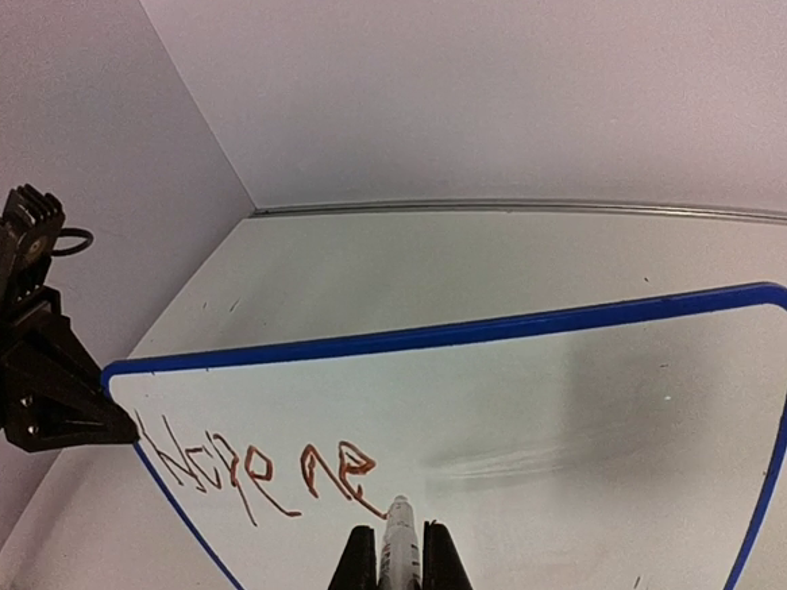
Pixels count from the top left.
[request] From the tips of the fingers, how far forward along the approach axis is the writing?
[reply] 8.7 cm
[request] Sideways distance, fingertips to the writing?
[reply] 9.9 cm to the left
[request] In the approach direction, what's the distance between the fingertips and the board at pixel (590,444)?
[reply] 4.9 cm
[request] How much left-right adjustment before the fingers are lined up with the board?
[reply] 6.2 cm to the right
